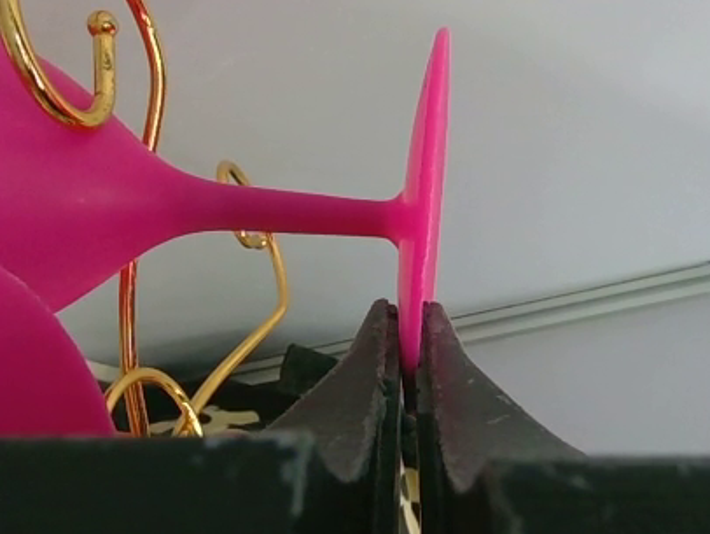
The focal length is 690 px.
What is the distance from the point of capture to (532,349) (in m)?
0.78

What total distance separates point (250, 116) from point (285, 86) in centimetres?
3.1

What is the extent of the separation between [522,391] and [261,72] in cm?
55.6

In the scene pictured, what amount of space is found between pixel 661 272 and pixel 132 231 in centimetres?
70.3

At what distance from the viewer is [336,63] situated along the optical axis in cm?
32.1

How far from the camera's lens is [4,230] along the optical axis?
12.5cm

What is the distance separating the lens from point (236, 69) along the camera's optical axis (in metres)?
0.32

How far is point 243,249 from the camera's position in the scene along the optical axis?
52.2 cm

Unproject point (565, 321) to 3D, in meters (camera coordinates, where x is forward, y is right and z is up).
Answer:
(0.770, 0.241, -0.062)

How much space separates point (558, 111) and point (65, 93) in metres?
0.32

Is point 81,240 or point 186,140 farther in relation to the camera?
point 186,140

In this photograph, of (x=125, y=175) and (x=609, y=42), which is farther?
(x=609, y=42)

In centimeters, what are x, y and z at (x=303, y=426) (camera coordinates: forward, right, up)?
(8.3, -0.6, -1.9)

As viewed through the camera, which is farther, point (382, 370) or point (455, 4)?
point (455, 4)

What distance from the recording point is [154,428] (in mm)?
656

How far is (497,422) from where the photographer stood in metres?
0.08

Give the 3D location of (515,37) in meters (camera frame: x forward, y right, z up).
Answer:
(0.320, 0.078, 0.111)

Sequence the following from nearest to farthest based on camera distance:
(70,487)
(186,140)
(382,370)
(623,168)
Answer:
(70,487), (382,370), (186,140), (623,168)

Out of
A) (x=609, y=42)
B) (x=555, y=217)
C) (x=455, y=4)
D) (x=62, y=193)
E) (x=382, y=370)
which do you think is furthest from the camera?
(x=555, y=217)

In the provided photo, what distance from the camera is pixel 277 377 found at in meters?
0.79

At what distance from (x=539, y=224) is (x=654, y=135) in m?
0.14

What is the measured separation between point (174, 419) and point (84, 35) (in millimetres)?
456

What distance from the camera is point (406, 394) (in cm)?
9.8
